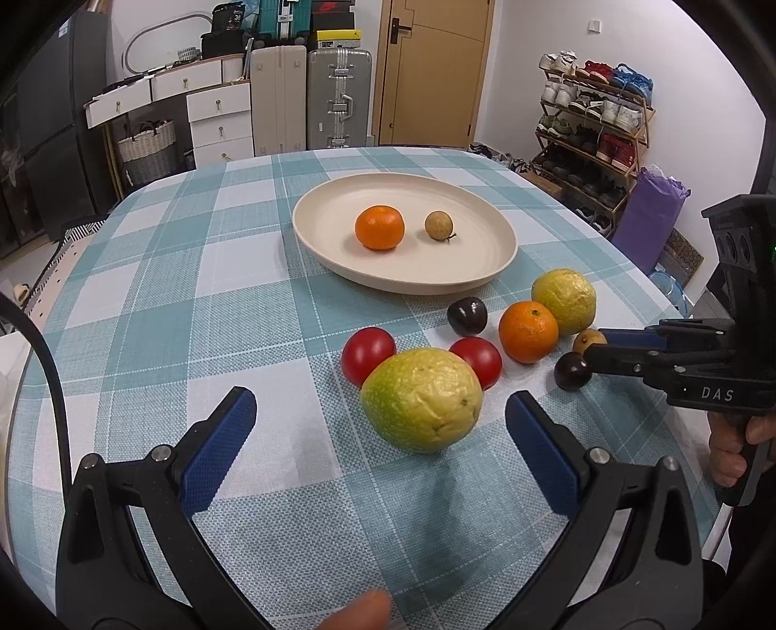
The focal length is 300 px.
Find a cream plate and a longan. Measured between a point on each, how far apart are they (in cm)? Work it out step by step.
Cream plate: pixel (403, 283), depth ≈ 21.3 cm
Longan: pixel (439, 225), depth ≈ 29.7 cm
Difference across the image ≈ 8.0 cm
Depth difference = 29.7 - 21.3 = 8.4 cm
Total distance = √(difference across the image² + depth difference²) = √(8.0² + 8.4²) = 11.6 cm
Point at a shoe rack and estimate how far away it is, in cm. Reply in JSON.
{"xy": [591, 126], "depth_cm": 132.4}
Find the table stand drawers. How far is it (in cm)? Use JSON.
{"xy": [218, 121], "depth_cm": 133.3}
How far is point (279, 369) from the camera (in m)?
0.191
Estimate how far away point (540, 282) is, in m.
0.223
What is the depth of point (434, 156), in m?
0.562
